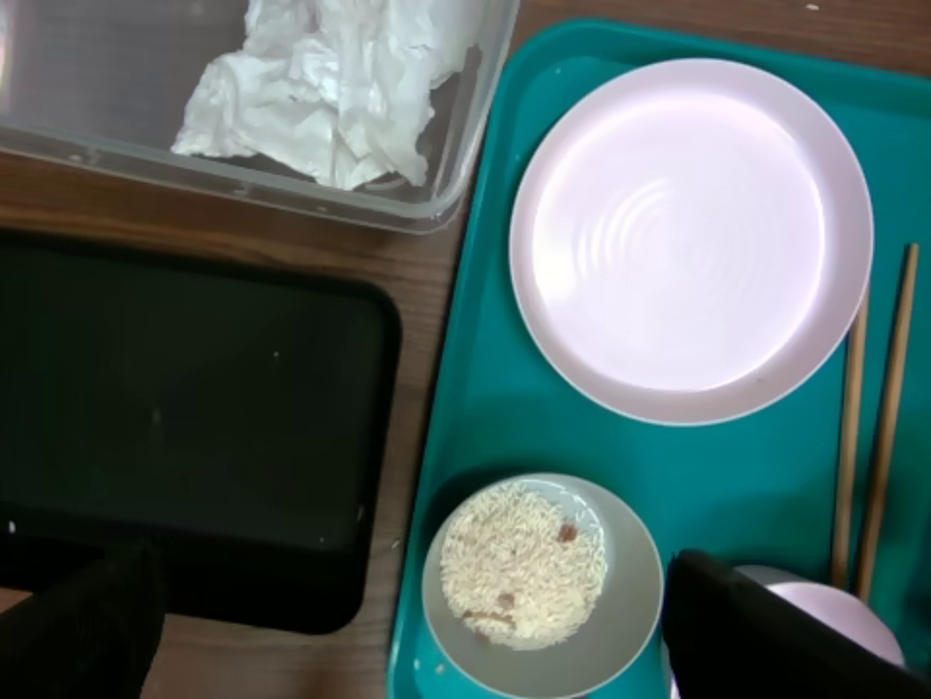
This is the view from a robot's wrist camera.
Pushing it toward the image centre, which direction does the shallow black tray @ (146, 410) go: left or right?
[A] right
[B] left
[A] right
If the robot shifts sideways to the camera's left, does it go toward or away from the shallow black tray @ (146, 410)?
[A] toward
[B] away from
[A] toward
One statement says the round pale pink plate @ (691, 239) is right of the image centre; another says it is left. Which should be rejected, the first or the second?
[A] the first
[B] the second
[B] the second
